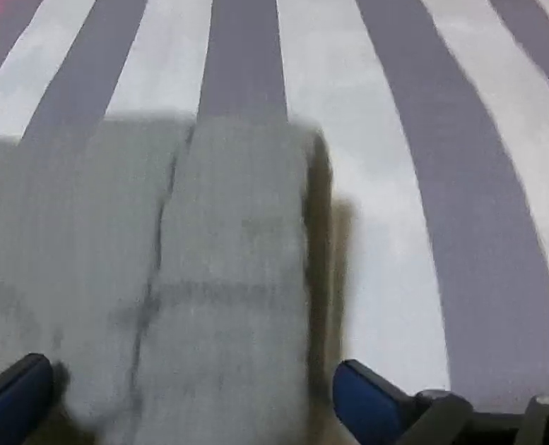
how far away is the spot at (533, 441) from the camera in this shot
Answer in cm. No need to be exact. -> 7 centimetres.
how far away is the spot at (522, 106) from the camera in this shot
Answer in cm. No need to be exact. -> 26 centimetres.
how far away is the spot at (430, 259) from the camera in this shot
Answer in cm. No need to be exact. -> 20 centimetres.
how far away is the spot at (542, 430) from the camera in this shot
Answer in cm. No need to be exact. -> 8 centimetres.
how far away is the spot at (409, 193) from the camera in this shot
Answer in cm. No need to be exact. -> 22 centimetres.
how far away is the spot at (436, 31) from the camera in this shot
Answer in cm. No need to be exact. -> 31 centimetres.
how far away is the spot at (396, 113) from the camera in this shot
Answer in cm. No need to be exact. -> 26 centimetres.
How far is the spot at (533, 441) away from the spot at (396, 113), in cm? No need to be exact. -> 20 centimetres.
